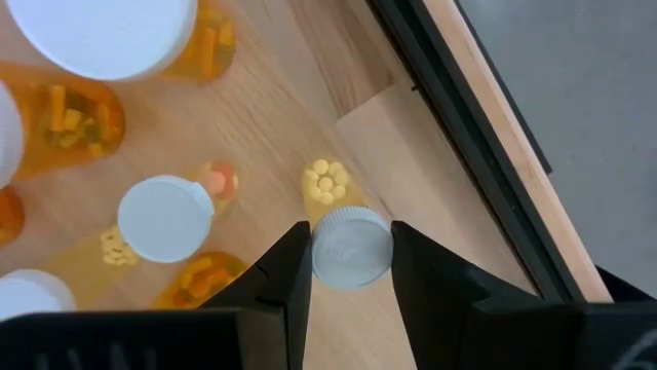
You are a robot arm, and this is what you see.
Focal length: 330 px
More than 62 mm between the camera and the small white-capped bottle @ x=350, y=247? Yes
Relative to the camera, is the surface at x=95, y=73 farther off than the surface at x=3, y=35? No
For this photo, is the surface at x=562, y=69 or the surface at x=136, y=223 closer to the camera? The surface at x=136, y=223
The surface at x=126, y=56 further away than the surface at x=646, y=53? No
